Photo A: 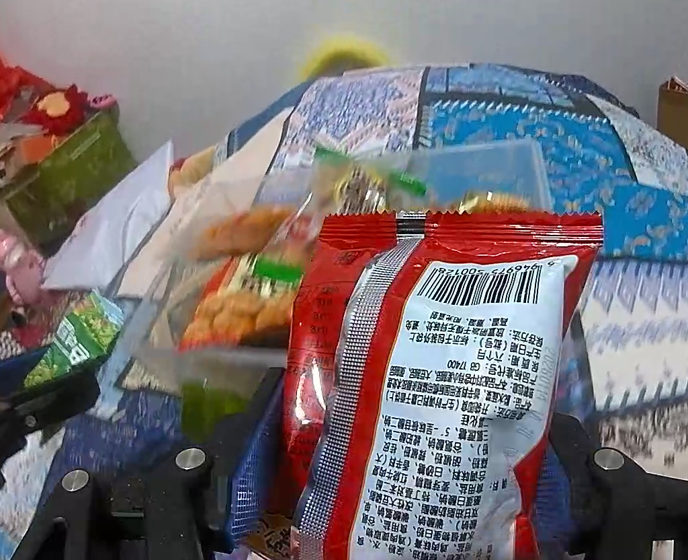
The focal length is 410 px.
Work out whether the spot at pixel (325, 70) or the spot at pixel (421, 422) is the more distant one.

Between the spot at pixel (325, 70) and the spot at pixel (421, 422), the one lying at greater depth is the spot at pixel (325, 70).

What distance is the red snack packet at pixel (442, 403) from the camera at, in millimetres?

The camera is separated from the red snack packet at pixel (442, 403) by 81 mm.

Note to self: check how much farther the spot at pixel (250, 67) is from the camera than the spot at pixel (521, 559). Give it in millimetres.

Relative to the camera, the spot at pixel (250, 67) is deeper than the spot at pixel (521, 559) by 1222 mm.

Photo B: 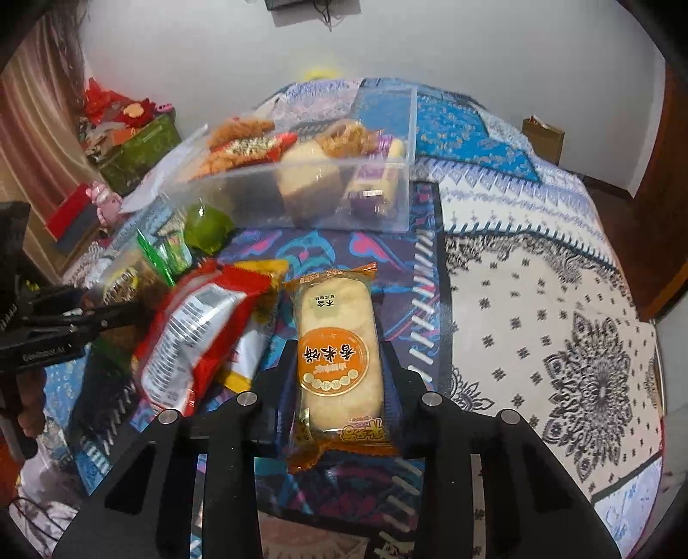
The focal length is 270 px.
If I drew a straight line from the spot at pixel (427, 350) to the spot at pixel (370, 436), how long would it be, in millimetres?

The spot at pixel (427, 350) and the spot at pixel (370, 436) sit about 68 mm from each other.

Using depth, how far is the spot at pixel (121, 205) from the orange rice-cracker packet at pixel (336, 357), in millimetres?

The real-world distance between the spot at pixel (121, 205) and the orange rice-cracker packet at pixel (336, 357) is approximately 1165 mm.

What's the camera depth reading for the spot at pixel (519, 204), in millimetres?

From the look of it, the spot at pixel (519, 204) is 201 mm from the camera.

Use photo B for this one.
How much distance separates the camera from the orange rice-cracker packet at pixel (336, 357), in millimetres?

From where the picture was taken, the orange rice-cracker packet at pixel (336, 357) is about 104 mm away.

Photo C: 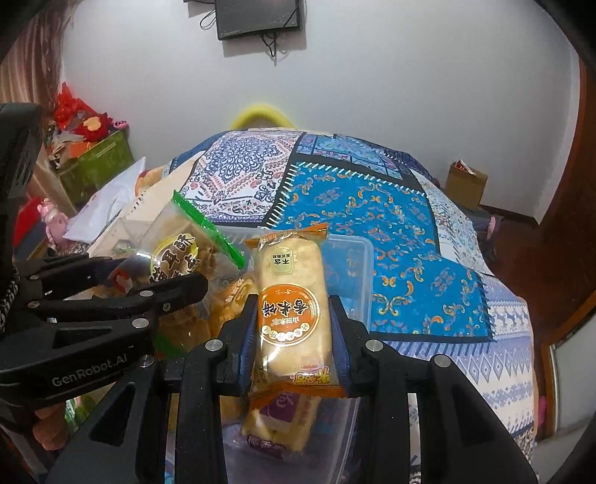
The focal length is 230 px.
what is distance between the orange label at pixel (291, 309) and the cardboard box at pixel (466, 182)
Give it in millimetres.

The orange label at pixel (291, 309) and the cardboard box at pixel (466, 182) sit about 1133 mm from each other.

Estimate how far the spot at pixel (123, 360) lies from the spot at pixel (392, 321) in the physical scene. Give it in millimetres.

distance from the spot at pixel (392, 321) to the spot at pixel (123, 360) is roughly 190 mm

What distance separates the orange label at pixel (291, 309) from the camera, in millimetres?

Measured from the camera, the orange label at pixel (291, 309) is 103 mm away.

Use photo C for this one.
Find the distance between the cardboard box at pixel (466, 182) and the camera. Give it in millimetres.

The camera is separated from the cardboard box at pixel (466, 182) by 818 mm.

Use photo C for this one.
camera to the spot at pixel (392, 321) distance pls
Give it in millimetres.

Measured from the camera, the spot at pixel (392, 321) is 177 mm away.

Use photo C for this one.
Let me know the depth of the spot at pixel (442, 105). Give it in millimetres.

The depth of the spot at pixel (442, 105) is 821 mm.

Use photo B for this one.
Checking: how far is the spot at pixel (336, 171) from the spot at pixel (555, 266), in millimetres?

The Euclidean distance from the spot at pixel (336, 171) to the spot at pixel (555, 266) measures 182 mm.

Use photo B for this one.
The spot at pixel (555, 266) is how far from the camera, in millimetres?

The distance between the lens and the spot at pixel (555, 266) is 154 mm.

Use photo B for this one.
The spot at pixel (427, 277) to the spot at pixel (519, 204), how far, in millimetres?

Going straight from the spot at pixel (427, 277) to the spot at pixel (519, 204) covers 137 mm.

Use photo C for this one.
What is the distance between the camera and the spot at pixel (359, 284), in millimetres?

The image puts the spot at pixel (359, 284) at a depth of 123 mm.

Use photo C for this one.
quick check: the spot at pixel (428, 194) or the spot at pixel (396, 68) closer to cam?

Looking at the spot at pixel (428, 194) and the spot at pixel (396, 68), the camera sits closer to the spot at pixel (428, 194).

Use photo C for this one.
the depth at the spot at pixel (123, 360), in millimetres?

Looking through the camera, the spot at pixel (123, 360) is about 58 mm away.

